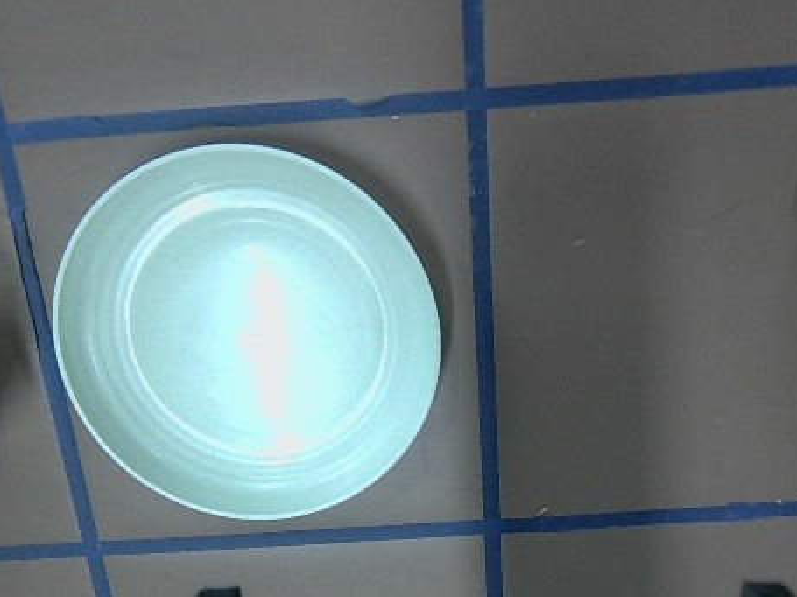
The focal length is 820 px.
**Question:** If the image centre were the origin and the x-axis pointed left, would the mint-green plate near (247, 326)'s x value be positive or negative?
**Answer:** positive

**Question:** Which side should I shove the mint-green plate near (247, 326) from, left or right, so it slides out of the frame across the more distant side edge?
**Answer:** left

